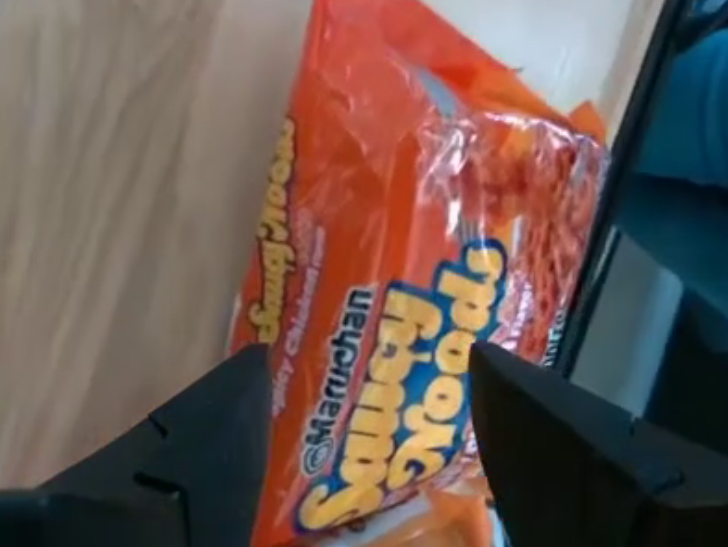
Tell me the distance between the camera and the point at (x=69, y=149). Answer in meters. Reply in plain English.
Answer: Estimated at 0.128m.
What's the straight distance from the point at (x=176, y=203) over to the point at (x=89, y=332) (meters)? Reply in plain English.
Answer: Estimated: 0.039m.
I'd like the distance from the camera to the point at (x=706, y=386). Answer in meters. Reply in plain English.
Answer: Around 1.567m.
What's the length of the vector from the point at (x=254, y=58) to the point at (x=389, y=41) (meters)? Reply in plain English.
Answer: Just about 0.038m.
